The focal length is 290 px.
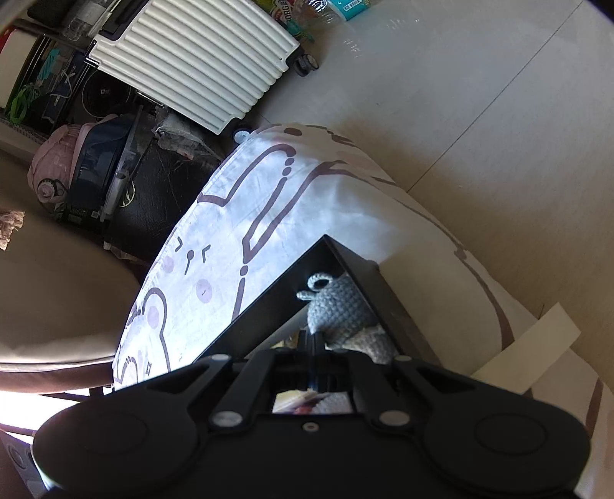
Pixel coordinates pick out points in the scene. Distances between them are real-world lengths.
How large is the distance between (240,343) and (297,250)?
101 millimetres

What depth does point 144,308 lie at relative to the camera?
1.552 feet

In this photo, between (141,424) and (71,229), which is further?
(71,229)

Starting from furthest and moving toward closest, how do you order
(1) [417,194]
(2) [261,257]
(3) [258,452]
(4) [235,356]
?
1. (1) [417,194]
2. (2) [261,257]
3. (4) [235,356]
4. (3) [258,452]

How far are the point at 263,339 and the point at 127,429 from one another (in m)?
0.18

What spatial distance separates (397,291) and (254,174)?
0.24m

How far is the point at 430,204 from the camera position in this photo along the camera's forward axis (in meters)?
0.38

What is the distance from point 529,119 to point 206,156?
2.420 ft

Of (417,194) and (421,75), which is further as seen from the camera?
(421,75)

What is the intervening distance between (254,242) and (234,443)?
0.27 meters

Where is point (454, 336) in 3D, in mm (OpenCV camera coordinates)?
(95, 46, 171)

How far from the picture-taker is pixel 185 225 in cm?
42.0

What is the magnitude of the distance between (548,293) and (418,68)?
0.47 m

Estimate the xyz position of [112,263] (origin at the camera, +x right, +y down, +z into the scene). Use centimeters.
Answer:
(-68.9, -1.1, 80.9)

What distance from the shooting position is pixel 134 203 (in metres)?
0.65

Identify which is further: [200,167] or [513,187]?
[200,167]

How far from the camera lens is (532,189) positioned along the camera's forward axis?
286 mm

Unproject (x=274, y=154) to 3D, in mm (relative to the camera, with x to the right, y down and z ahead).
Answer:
(-48, -139, 334)

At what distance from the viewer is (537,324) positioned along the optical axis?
146 mm

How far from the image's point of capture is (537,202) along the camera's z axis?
28.0 centimetres

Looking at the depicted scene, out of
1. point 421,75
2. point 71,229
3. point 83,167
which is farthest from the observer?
point 71,229

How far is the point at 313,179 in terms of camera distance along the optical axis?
0.930 feet

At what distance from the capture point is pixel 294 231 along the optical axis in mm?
272
